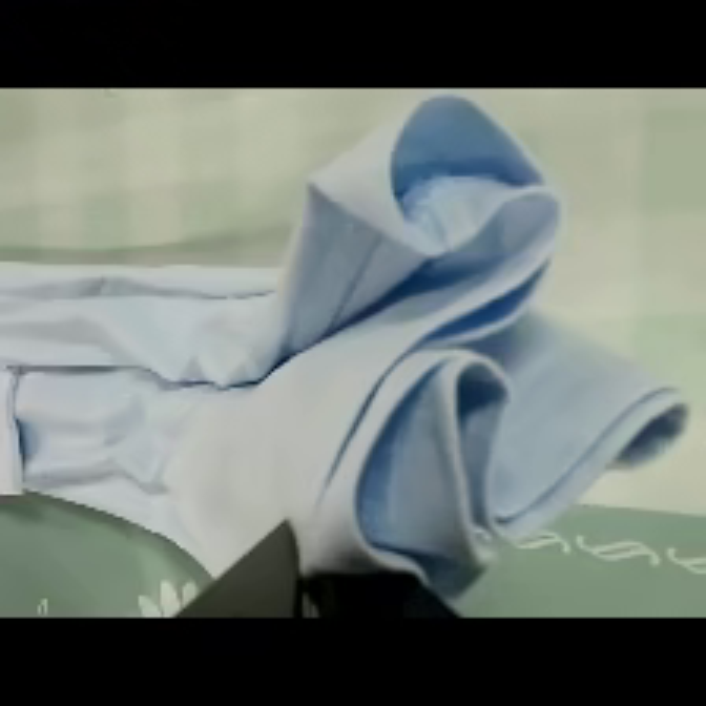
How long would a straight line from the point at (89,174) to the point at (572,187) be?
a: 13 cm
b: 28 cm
b
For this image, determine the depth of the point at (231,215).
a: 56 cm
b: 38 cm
b
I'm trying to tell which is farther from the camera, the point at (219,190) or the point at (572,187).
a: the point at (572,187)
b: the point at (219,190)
b
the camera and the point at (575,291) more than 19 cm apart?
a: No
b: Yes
b
